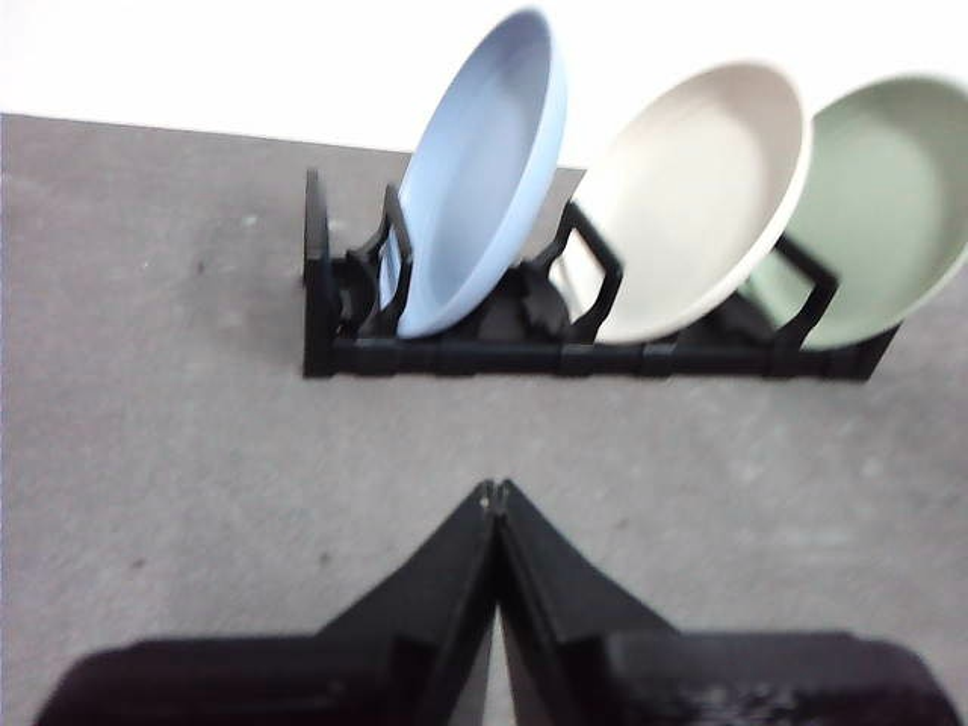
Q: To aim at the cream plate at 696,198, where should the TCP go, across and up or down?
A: 13.5 cm to the right, 1.3 cm up
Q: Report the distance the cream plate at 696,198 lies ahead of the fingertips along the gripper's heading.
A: 37.0 cm
